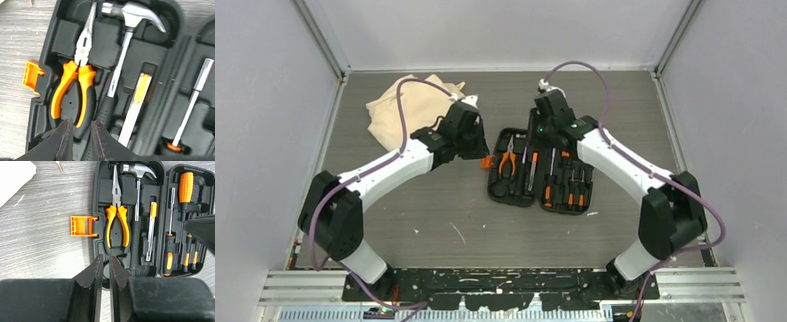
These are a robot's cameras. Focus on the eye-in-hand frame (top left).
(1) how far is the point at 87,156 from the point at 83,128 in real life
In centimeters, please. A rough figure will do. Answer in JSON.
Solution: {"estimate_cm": 4}
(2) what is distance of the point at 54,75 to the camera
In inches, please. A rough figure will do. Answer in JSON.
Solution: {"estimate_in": 10}
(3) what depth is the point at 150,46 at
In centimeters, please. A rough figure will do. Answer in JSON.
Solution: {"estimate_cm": 23}
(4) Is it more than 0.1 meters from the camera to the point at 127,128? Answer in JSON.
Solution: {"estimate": true}
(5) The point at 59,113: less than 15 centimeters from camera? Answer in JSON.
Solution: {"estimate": false}
